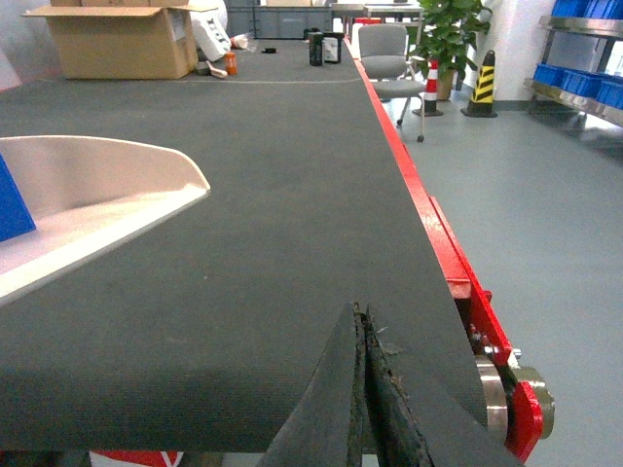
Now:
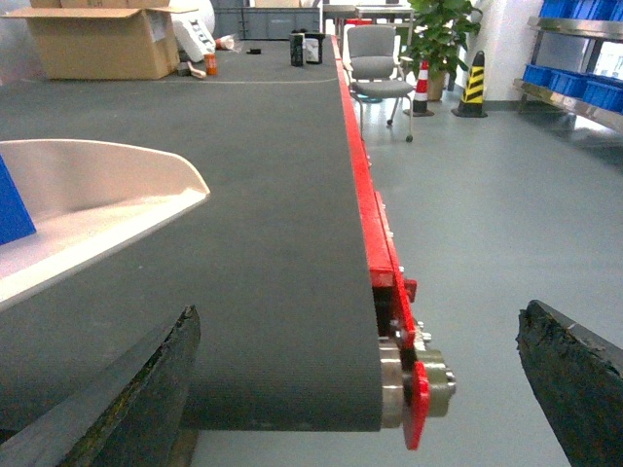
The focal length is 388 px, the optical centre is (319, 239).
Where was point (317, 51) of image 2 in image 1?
[336, 50]
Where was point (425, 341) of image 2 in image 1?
[517, 358]
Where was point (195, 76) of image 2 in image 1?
[215, 75]
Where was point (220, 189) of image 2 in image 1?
[269, 193]
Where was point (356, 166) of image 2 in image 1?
[404, 170]
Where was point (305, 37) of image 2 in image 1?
[323, 36]
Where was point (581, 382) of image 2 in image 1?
on the gripper
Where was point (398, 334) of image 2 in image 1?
[487, 349]
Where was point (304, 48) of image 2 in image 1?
[323, 47]
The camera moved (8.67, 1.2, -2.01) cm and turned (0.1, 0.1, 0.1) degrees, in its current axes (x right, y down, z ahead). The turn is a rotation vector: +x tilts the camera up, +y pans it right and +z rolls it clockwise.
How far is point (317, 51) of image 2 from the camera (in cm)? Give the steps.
In image 1: (336, 50)
Lens distortion: small
With the camera's turn undone = (336, 50) rotated by (-0.1, -0.1, -0.1) degrees = (335, 51)
Disparity in x = 335 - 317 = 18 px
Pixels from centre = 335 - 319 = 16 px
Depth = (focal length * move right - pixels from centre * move ahead) / disparity = (388 * 8.67 - 16 * (-2.01)) / 18 = (3363.96 - (-32.16)) / 18 = 3396.12 / 18 = 188.7 cm
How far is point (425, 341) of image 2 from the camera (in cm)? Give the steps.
In image 1: (517, 358)
Lens distortion: small
With the camera's turn undone = (517, 358) rotated by (-0.1, -0.1, -0.1) degrees = (516, 358)
Disparity in x = 516 - 425 = 91 px
Pixels from centre = 516 - 319 = 197 px
Depth = (focal length * move right - pixels from centre * move ahead) / disparity = (388 * 8.67 - 197 * (-2.01)) / 91 = (3363.96 - (-395.97)) / 91 = 3759.93 / 91 = 41.3 cm
